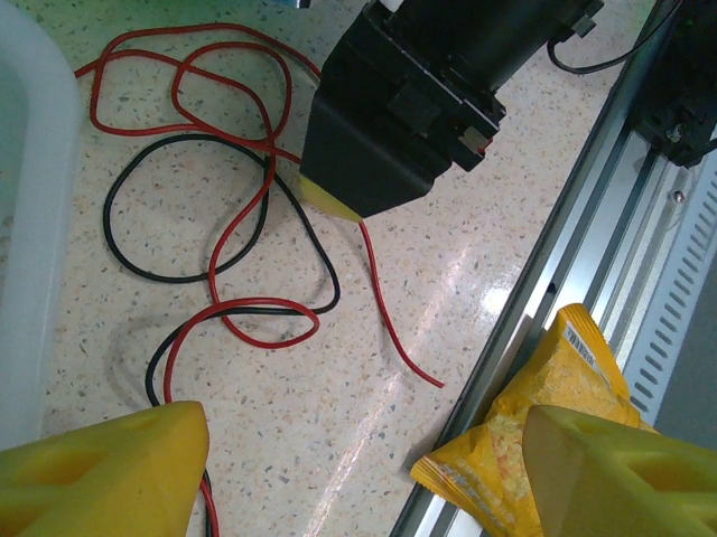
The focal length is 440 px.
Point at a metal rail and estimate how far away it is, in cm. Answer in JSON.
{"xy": [583, 224], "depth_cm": 31.3}
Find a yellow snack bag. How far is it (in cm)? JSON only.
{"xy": [560, 358], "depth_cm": 25.2}
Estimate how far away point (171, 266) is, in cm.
23.0
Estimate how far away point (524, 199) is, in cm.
30.1
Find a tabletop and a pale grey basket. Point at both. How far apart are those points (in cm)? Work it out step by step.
Tabletop: pixel (448, 281), depth ~ 27.4 cm
Pale grey basket: pixel (28, 224), depth ~ 12.2 cm
Offset in the image plane ~ 15.2 cm
Depth offset = 27.4 - 12.2 = 15.2 cm
Total distance = sqrt(offset in the image plane**2 + depth offset**2) = sqrt(15.2**2 + 15.2**2) = 21.5 cm
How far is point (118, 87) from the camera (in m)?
0.235
